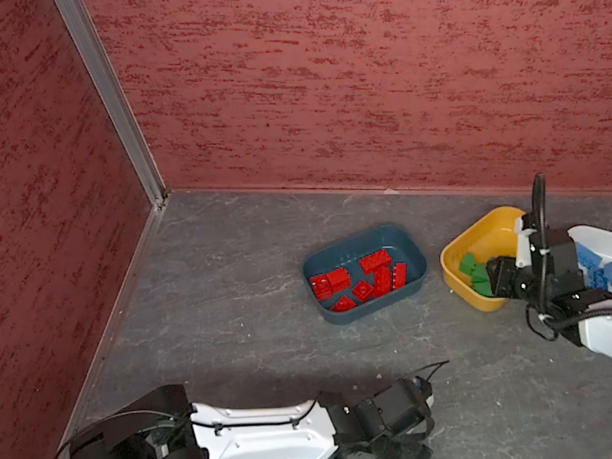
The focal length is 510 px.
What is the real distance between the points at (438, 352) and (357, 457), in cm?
38.0
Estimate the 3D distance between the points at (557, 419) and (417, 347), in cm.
27.7
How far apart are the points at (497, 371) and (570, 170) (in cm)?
53.8
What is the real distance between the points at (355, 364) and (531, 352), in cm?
33.8
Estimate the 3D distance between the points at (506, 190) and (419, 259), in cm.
35.5
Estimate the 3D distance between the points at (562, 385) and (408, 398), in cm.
40.7
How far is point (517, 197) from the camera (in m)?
1.237
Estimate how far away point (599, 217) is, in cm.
119.4
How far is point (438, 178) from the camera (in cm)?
124.4
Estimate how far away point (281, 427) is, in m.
0.541
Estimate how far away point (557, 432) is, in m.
0.883
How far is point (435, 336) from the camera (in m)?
0.996
